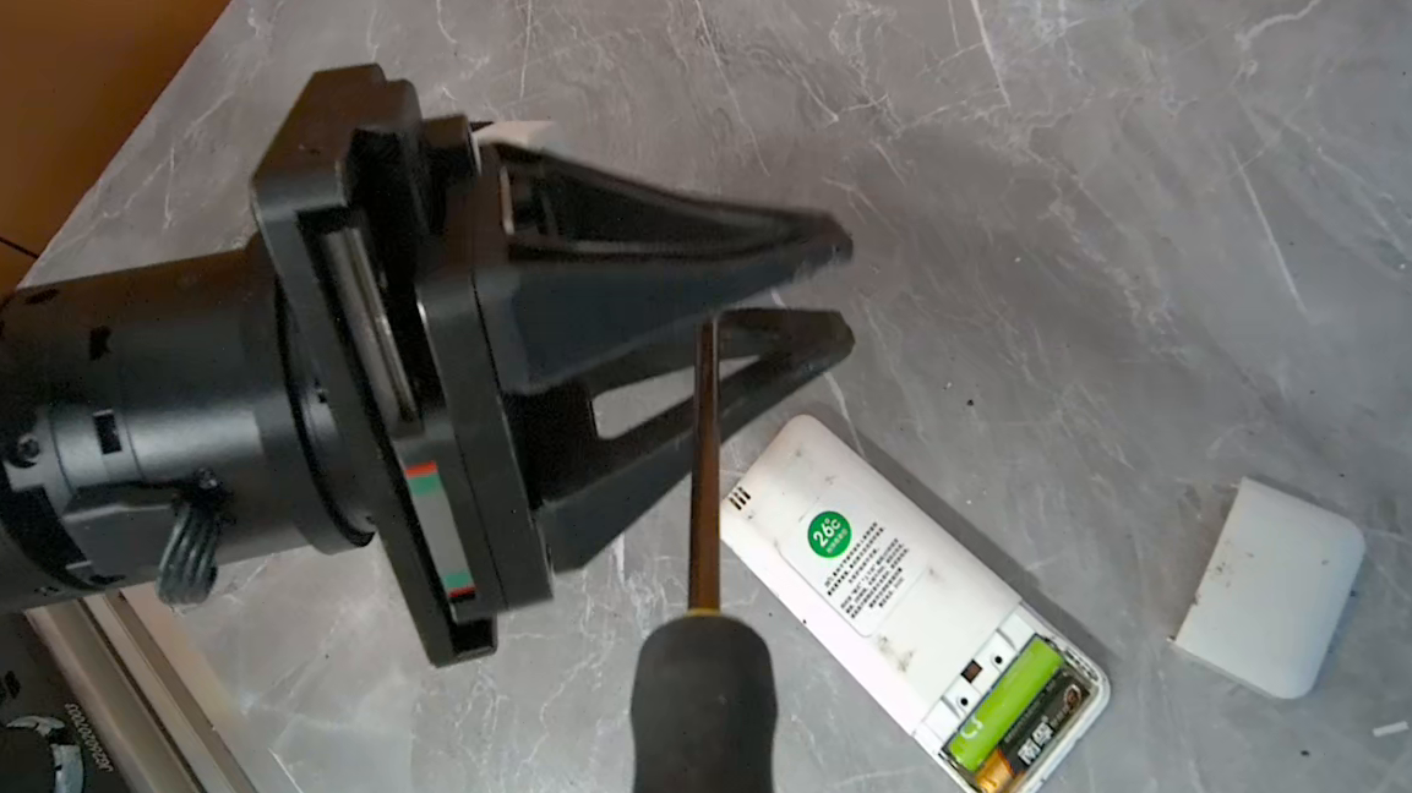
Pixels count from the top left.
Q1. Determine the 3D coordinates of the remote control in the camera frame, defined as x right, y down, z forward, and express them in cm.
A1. 6.5, 5.9, 26.9

